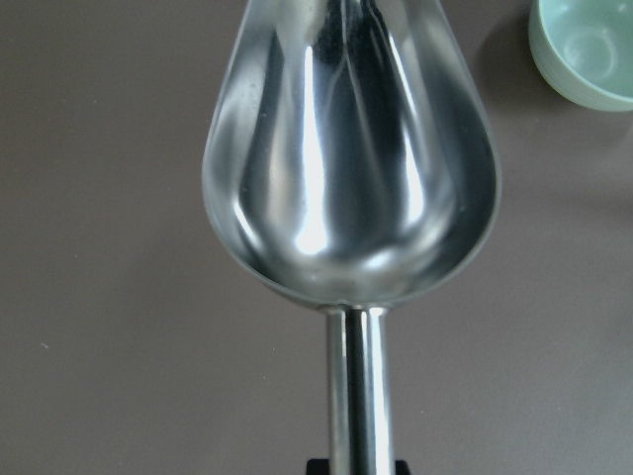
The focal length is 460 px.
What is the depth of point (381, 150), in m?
0.14
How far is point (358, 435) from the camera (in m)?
0.10
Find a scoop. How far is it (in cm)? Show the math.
Position in the image: (350, 178)
Endpoints: (220, 237), (484, 237)
Span in the image = 484 − 220 = 264 px
Physical span ≈ 8.6 cm
Depth = focal length × physical span ÷ span in the image = 460 × 8.6 ÷ 264 = 15.0 cm
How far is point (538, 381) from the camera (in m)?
0.36
